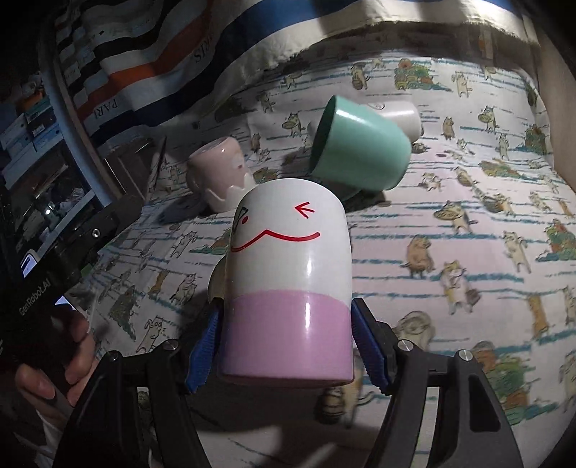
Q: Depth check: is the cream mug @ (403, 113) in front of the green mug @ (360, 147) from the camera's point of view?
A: no
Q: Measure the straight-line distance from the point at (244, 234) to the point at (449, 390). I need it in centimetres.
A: approximately 11.6 centimetres
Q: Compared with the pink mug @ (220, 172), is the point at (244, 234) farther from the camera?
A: no
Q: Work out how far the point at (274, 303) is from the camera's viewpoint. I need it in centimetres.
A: approximately 8.5 centimetres
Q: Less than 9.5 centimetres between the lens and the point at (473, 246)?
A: no
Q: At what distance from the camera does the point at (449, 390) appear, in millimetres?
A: approximately 50 millimetres
